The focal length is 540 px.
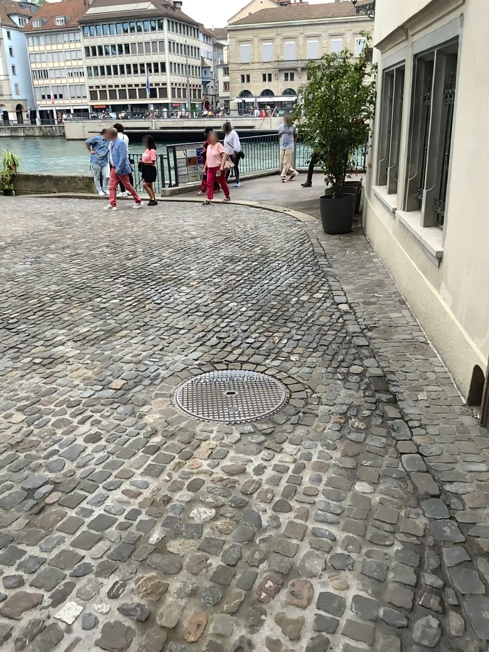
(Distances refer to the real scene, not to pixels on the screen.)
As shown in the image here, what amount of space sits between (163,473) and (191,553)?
0.54 metres

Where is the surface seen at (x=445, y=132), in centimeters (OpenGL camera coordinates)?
(175, 162, -470)

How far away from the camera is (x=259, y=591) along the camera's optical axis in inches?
75.3

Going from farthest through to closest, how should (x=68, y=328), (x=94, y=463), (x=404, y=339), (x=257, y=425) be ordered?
(x=68, y=328) > (x=404, y=339) > (x=257, y=425) > (x=94, y=463)

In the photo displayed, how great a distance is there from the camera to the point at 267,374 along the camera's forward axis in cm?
362

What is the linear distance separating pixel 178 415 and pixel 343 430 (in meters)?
0.94

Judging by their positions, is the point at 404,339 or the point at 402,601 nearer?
the point at 402,601

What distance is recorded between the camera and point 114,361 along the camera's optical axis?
12.5 ft

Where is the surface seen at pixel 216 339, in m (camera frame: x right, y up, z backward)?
(-0.21, -0.15, -4.20)

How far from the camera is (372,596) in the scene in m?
1.90

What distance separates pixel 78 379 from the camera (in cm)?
356

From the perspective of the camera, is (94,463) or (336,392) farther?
(336,392)

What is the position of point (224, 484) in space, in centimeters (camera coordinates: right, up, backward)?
(-9, -76, -249)

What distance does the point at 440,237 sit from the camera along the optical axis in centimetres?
439

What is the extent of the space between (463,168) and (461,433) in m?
1.66

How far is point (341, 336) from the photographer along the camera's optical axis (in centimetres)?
418

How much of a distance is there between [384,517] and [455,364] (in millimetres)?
1516

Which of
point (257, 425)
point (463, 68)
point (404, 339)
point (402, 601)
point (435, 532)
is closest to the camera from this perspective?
point (402, 601)

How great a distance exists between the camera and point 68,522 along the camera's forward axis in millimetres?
2246

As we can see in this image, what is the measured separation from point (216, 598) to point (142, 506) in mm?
592

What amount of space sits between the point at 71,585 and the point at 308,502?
101cm

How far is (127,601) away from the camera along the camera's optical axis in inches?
73.3

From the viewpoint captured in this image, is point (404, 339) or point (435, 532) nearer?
point (435, 532)
